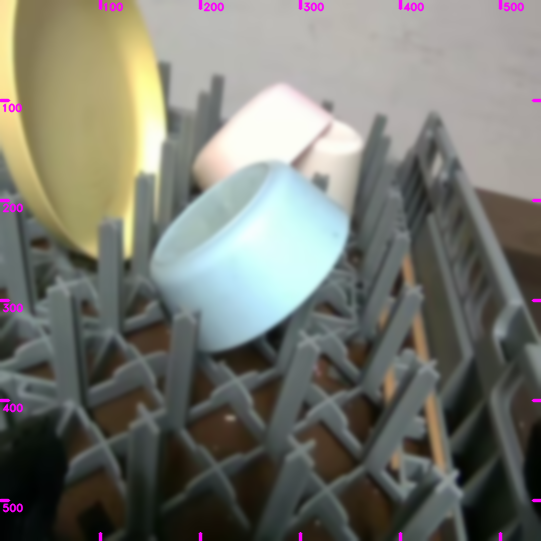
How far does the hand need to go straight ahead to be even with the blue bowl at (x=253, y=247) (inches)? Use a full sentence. The axial distance from the jaws to the blue bowl at (x=253, y=247) is 5.3 inches.
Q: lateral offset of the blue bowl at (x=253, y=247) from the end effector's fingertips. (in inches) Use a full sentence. Taken left-right from the claw, the blue bowl at (x=253, y=247) is located 0.6 inches left.
